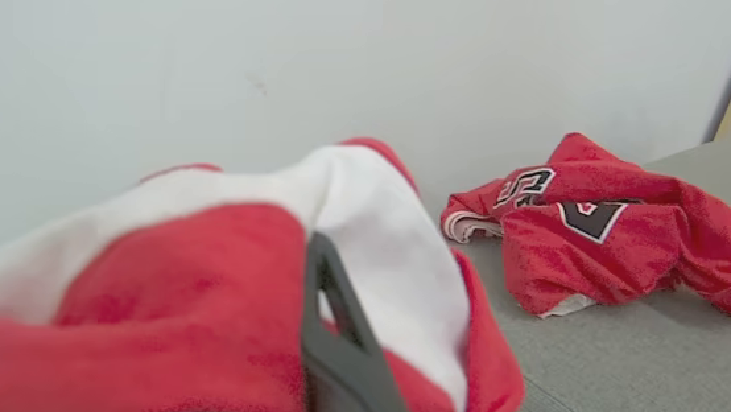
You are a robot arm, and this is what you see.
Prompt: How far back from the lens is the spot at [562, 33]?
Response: 106 cm

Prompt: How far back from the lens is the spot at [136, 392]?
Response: 7 cm

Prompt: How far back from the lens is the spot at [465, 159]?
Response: 103 cm

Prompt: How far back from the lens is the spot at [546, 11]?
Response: 100 cm

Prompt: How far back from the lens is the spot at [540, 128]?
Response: 115 cm

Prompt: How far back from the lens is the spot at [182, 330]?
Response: 8 cm

